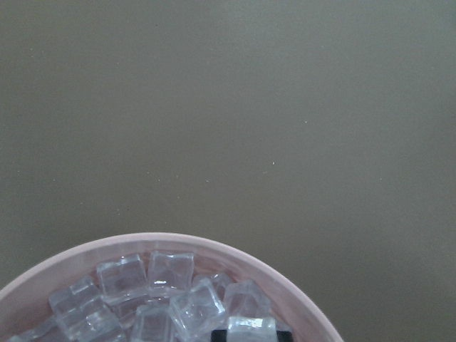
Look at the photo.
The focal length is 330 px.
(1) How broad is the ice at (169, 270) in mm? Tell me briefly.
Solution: I'd say 25 mm.
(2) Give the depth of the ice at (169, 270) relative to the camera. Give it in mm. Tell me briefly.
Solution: It's about 188 mm away.
